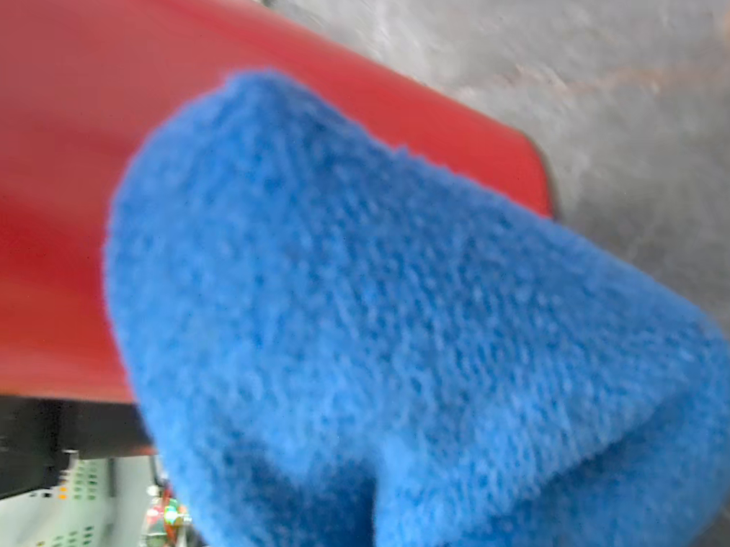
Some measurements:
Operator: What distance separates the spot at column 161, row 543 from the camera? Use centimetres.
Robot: 35.3 centimetres.
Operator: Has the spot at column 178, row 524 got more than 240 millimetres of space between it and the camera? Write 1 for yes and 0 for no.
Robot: 1
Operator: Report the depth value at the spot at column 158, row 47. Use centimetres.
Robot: 7.5 centimetres.
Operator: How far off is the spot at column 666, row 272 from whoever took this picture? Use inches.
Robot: 3.7 inches.
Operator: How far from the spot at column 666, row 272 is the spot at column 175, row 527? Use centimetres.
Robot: 35.6 centimetres.
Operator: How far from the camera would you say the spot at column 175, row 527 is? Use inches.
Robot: 13.8 inches.
